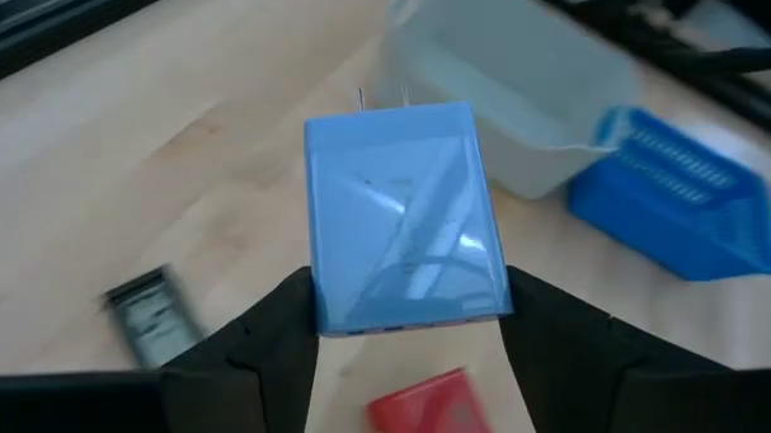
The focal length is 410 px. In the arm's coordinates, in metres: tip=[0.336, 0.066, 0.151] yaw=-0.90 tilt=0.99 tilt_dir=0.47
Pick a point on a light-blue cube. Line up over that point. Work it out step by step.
Light-blue cube: at (403, 213)
Where the gripper would land: (405, 280)
Error right in the picture ≈ -0.008 m
Error up in the picture ≈ 0.008 m
Picture right, in the arm's axes = (cos(yaw), sin(yaw)) = (cos(-0.90), sin(-0.90)) = (0.622, -0.783)
Picture up, in the arm's axes = (-sin(yaw), cos(yaw)) = (0.783, 0.622)
Move = error right · picture right + error up · picture up = -0.008 · (0.622, -0.783) + 0.008 · (0.783, 0.622) = (0.001, 0.011) m
Target = tip + move = (0.336, 0.066) + (0.001, 0.011) = (0.337, 0.077) m
Length of the move = √(0.001² + 0.011²) = 0.011 m
Lined up before moving (within 0.02 m)? 0.011 < 0.02, so yes
